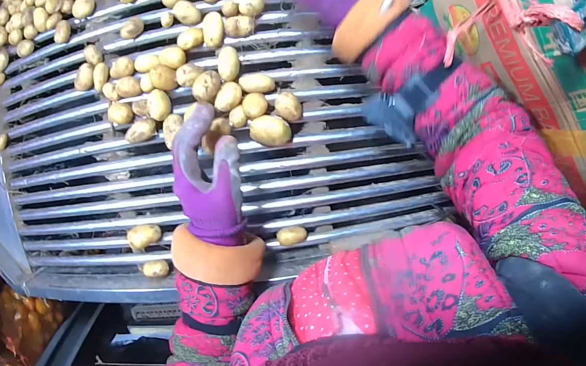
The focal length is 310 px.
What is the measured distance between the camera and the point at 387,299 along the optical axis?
21.3 cm

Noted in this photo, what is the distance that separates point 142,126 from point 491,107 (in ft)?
1.416

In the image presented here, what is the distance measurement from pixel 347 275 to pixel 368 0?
258 mm

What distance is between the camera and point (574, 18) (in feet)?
0.366

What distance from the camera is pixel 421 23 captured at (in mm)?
261

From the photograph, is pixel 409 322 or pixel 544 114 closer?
pixel 409 322

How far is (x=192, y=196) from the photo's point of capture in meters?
0.307

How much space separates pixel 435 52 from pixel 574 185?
25.5 cm

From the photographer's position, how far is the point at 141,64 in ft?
1.279

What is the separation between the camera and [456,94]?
266 mm

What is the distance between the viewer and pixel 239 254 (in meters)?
0.315

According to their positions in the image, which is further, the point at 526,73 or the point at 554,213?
the point at 526,73

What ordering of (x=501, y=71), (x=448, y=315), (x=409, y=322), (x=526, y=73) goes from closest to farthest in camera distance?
1. (x=448, y=315)
2. (x=409, y=322)
3. (x=526, y=73)
4. (x=501, y=71)

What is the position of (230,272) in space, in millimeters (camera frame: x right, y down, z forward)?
(-65, 90, 303)

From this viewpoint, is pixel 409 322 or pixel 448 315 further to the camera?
pixel 409 322

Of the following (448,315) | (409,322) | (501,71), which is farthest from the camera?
(501,71)

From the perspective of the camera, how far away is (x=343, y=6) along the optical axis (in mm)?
270

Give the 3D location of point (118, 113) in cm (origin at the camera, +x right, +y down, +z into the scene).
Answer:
(-25.3, -9.1, 38.7)

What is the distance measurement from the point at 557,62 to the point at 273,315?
1.192 ft

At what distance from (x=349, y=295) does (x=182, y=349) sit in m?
0.229

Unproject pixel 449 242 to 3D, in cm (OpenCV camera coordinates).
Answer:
(12.0, 4.9, 22.0)

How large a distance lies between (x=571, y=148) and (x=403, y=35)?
0.764ft

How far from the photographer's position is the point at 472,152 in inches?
10.30
